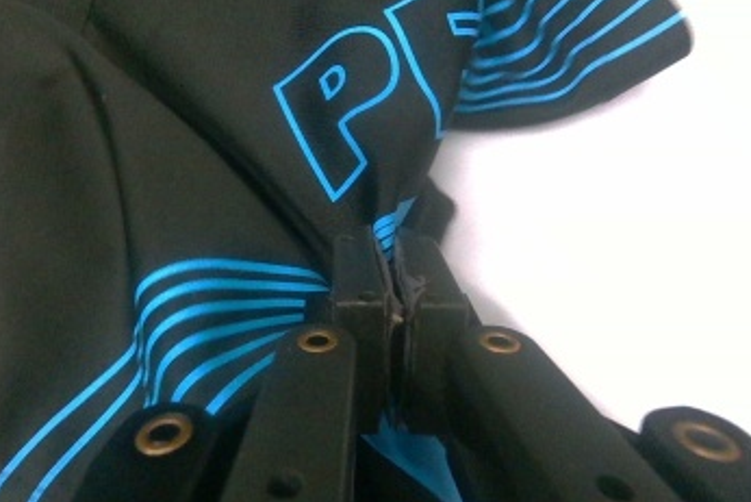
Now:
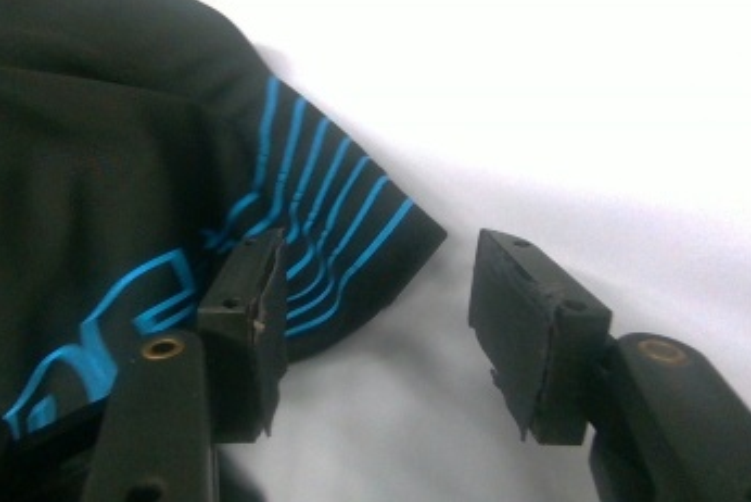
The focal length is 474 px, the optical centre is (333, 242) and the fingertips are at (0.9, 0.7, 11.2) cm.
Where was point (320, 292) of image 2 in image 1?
[549, 74]
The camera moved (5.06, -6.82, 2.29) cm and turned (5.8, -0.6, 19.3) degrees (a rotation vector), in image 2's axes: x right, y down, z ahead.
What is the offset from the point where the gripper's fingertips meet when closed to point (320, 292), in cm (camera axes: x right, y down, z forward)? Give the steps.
In image 1: (549, 74)
Lens distortion: small
Without the rotation = (549, 74) rotated by (-5.8, 0.6, -19.3) degrees = (489, 65)
Parallax in y = 65 - 292 = -227 px
Pixels from centre = 65 - 242 = -177 px
Depth = (focal length × move down - pixels from centre × move ahead) / parallax = (474 × (-6.82) - (-177) × 2.29) / (-227) = (-3232.68 - (-405.33)) / (-227) = -2827.35 / (-227) = 12.5 cm
Right of the camera = (x - centre x) × depth / focal length = (320 - 333) × 12.5 / 474 = -0.3 cm
Down from the camera = (y - centre y) × depth / focal length = (292 - 242) × 12.5 / 474 = 1.3 cm
Offset = (right, down, depth) - fingertips = (-0.3, 1.3, 12.5) - (0.9, 0.7, 11.2) = (-1.2, 0.6, 1.3) cm
Would the fingertips close on that exact spot? maybe
